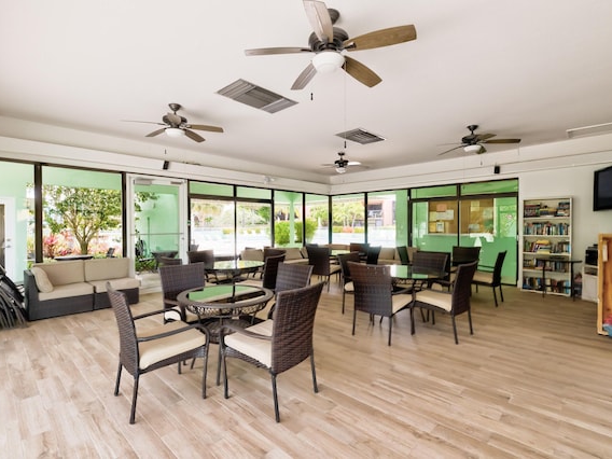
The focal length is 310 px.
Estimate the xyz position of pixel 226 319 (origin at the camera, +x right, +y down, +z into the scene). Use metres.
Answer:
(-0.74, 0.83, 2.82)

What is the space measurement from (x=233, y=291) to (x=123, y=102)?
9.80 ft

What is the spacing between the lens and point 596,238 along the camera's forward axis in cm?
584

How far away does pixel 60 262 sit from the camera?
4.96m

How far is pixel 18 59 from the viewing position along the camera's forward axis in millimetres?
2945

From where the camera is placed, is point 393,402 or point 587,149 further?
point 587,149

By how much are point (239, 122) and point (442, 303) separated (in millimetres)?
3850

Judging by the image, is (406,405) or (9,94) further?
(9,94)

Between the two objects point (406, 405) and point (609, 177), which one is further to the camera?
point (609, 177)

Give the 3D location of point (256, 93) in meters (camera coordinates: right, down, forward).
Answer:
(-0.60, -1.66, 3.72)

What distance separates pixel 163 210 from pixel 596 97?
733 centimetres

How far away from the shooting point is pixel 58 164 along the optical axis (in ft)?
16.8

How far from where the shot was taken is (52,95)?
147 inches

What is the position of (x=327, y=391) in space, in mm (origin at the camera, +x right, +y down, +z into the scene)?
(165, 1297, 2462)

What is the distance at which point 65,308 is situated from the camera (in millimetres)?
4529

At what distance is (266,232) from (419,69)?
6.16 meters

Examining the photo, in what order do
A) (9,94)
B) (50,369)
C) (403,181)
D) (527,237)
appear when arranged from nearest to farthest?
1. (50,369)
2. (9,94)
3. (527,237)
4. (403,181)

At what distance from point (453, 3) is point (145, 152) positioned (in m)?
5.69

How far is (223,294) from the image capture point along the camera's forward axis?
2902 mm

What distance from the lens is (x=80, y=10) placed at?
7.54ft

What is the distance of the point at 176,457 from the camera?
1.76m

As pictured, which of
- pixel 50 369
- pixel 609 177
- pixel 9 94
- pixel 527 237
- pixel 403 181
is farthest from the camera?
pixel 403 181

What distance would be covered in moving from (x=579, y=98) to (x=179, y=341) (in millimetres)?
5389
